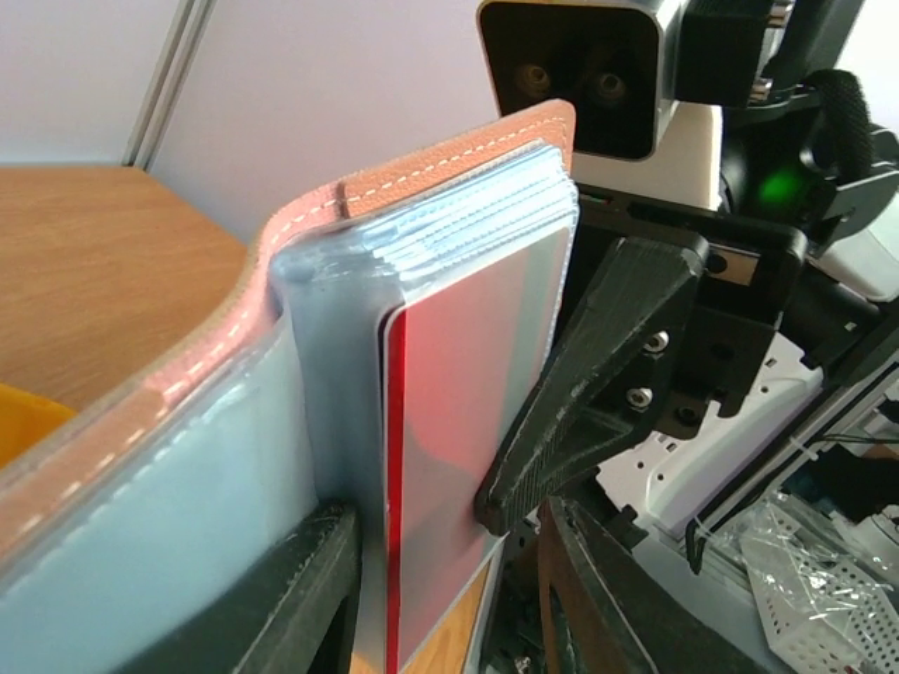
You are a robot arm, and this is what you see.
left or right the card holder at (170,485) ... left
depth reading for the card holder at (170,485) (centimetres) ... 6
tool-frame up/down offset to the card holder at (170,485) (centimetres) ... up: 3
